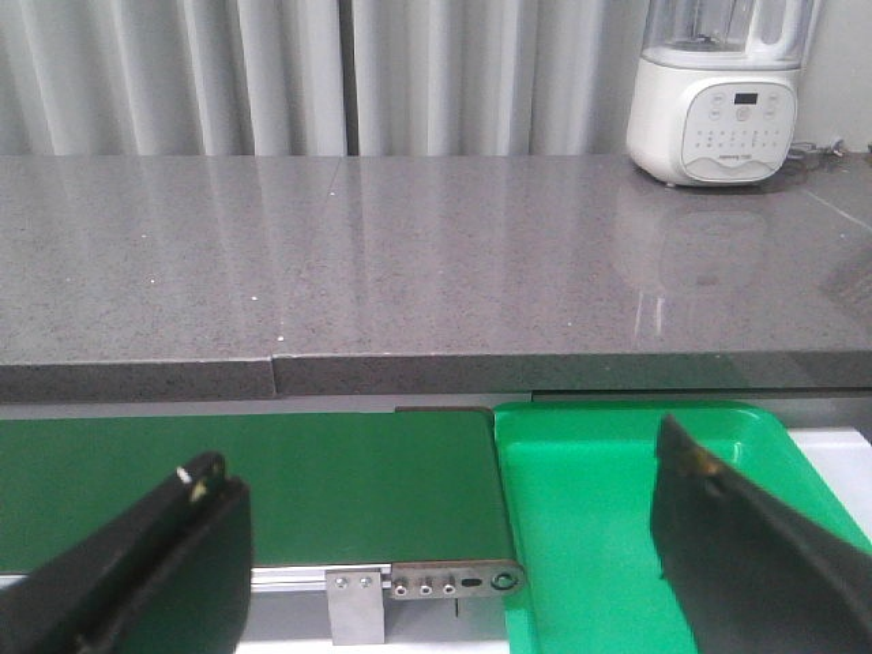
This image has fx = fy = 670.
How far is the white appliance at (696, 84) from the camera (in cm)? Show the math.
Real size ≈ 21.2 cm
Opposite edges: (638, 75), (796, 101)
Size in the image = √((796 - 638)² + (101 - 75)²) = 160 px
Distance = focal length × real size / size in the image = 670 × 21.2 / 160 = 88.8 cm
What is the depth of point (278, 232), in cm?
82.3
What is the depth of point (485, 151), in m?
1.159
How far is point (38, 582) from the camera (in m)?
0.076
